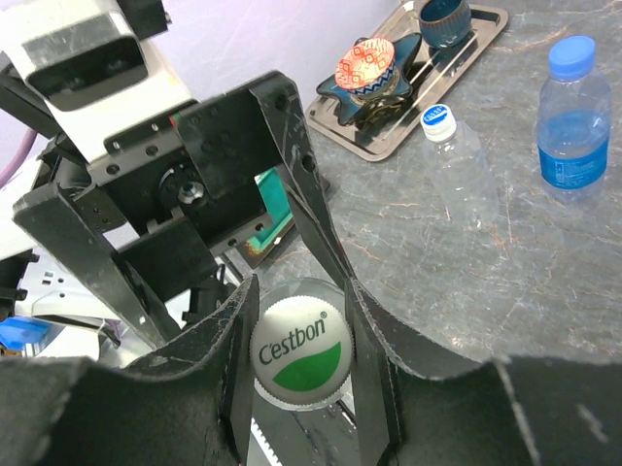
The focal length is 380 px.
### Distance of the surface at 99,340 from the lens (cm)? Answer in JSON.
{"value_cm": 83.0}

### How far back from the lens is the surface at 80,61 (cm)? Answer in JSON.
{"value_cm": 13.6}

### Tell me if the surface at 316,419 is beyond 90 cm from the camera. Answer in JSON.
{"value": false}

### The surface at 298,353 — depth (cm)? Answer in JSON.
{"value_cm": 11.2}

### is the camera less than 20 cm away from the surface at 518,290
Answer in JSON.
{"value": false}

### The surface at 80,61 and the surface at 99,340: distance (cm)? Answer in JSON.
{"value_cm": 84.5}

